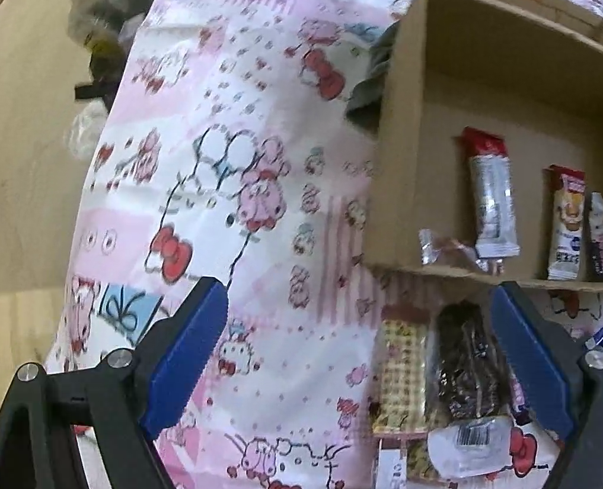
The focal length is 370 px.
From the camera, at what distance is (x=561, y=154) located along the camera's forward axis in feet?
0.907

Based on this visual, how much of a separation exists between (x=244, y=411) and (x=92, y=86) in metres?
0.595

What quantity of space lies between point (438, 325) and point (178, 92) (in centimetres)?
30.2

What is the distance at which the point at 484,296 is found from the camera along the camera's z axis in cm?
26.4

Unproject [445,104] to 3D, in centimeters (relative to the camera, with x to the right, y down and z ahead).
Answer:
(12.2, -11.9, 27.8)

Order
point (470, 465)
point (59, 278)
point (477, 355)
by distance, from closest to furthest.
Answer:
point (470, 465)
point (477, 355)
point (59, 278)

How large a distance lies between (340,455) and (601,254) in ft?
0.946

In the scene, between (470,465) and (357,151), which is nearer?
(470,465)

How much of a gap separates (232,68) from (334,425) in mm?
314

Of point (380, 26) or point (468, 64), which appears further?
point (380, 26)

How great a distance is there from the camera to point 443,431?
20.9 cm

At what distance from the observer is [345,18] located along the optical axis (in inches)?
14.04

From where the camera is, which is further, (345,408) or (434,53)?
(434,53)

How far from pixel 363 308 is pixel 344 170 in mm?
113

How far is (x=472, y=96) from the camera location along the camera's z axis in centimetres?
27.8

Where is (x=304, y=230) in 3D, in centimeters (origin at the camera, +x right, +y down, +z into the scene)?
(0.2, -1.0, 27.1)

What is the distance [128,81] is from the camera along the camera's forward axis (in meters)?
0.332

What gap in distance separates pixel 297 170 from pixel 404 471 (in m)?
0.236

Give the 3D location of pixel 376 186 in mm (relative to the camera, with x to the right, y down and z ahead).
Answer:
(52, -40, 248)

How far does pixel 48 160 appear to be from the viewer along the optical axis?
79.6 centimetres

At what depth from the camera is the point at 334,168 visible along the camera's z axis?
292 millimetres

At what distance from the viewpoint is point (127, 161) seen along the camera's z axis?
11.54 inches

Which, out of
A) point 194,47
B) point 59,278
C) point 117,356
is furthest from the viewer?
point 59,278
